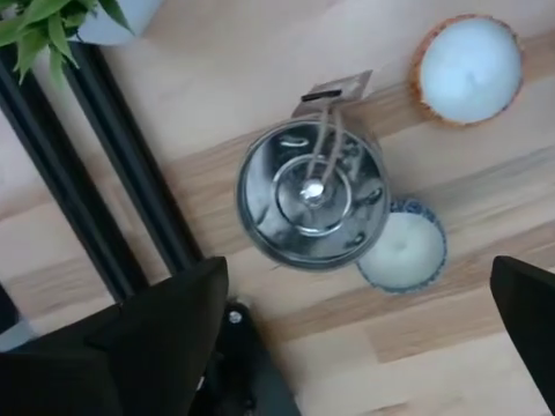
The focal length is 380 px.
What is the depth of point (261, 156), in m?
0.19
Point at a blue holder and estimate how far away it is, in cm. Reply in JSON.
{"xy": [401, 250], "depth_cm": 25.8}
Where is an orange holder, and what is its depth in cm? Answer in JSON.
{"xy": [468, 69], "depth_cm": 22.0}
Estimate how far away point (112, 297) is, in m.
0.30
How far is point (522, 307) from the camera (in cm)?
9.3
